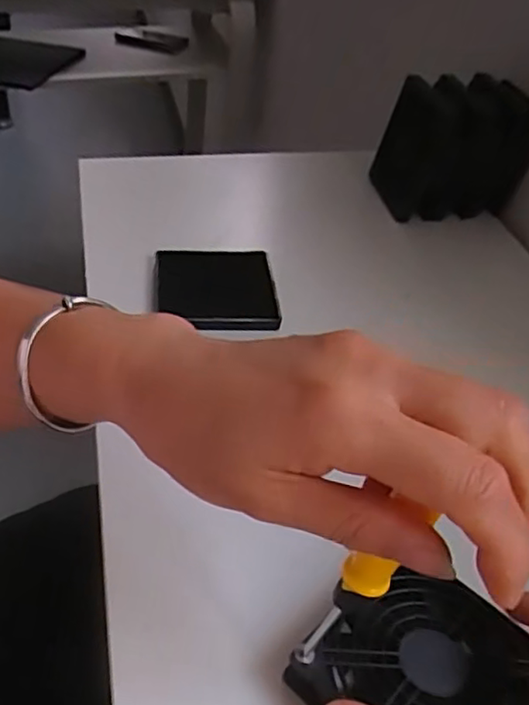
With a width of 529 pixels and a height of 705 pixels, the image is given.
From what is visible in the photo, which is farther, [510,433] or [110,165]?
[110,165]

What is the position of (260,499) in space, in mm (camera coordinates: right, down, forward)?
(-2, 50, 195)

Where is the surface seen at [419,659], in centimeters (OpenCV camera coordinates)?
(6.9, 14.2, 27.0)

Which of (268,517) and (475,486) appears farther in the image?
(268,517)

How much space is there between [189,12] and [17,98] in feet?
4.197

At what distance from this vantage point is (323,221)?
0.717 metres

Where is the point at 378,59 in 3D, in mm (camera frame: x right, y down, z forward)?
(244, -658, 1635)

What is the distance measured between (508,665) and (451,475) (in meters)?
0.165

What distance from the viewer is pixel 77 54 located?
1416 millimetres

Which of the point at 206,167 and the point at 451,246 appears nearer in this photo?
the point at 451,246

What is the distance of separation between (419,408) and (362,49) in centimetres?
160.6

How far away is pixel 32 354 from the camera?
254 mm

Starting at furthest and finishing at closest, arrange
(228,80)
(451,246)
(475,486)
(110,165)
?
(228,80) > (110,165) > (451,246) > (475,486)

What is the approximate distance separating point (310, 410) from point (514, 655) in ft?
0.624

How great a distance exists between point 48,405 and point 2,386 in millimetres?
41

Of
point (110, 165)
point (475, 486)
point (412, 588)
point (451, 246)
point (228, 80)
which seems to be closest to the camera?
point (475, 486)

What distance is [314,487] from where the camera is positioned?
0.193m

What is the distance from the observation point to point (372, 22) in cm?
155.5

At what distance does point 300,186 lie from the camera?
28.46 inches

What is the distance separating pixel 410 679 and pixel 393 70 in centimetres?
158.9

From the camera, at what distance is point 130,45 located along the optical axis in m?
1.599

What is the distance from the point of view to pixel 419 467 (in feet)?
0.555

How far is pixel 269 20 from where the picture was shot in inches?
57.27
